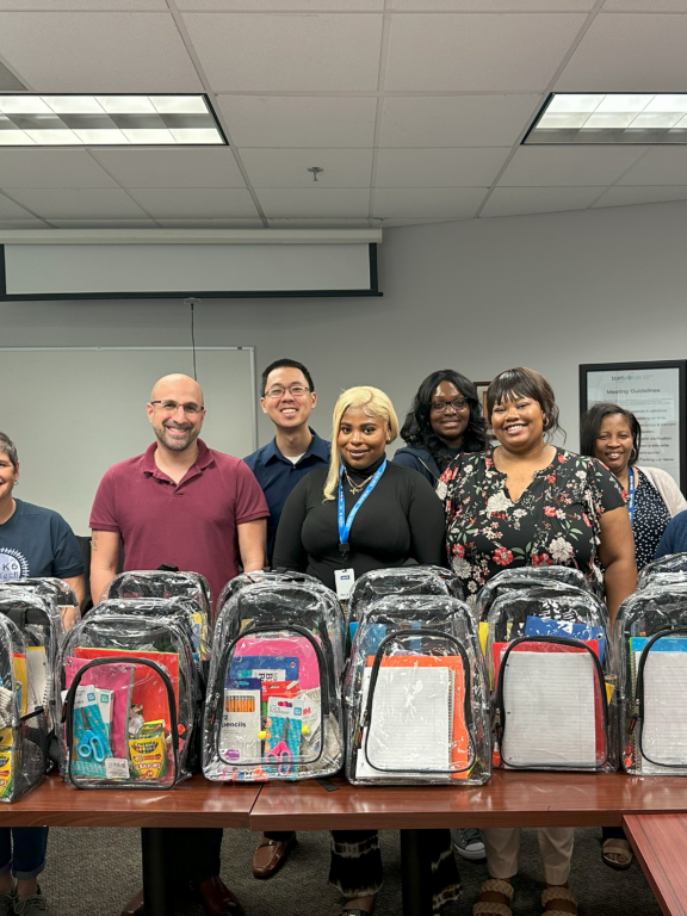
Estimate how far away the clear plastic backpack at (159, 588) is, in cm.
204.1
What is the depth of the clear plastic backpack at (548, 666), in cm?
160.4
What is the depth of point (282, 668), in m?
1.60
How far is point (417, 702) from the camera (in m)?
1.57
